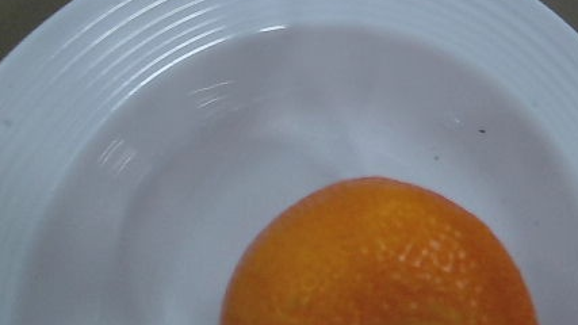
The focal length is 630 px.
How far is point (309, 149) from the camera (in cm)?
19.8
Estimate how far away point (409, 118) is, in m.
0.20
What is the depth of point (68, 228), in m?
0.16
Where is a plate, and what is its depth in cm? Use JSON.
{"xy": [95, 94], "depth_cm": 16.4}
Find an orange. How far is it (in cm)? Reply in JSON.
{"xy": [378, 297], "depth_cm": 13.4}
